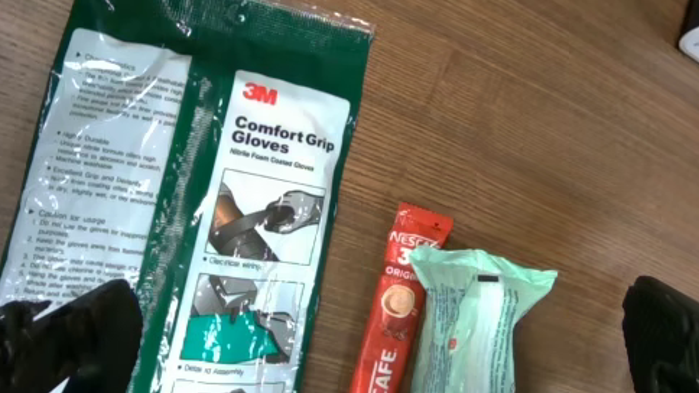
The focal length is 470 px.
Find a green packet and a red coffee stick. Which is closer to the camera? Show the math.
Green packet: pixel (200, 111), depth: about 21.2 cm
Red coffee stick: pixel (420, 226), depth: about 25.2 cm
Compare the depths: 21.2 < 25.2
Closer: green packet
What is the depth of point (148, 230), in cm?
20.3
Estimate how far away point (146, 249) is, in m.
0.202
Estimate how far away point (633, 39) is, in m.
0.322
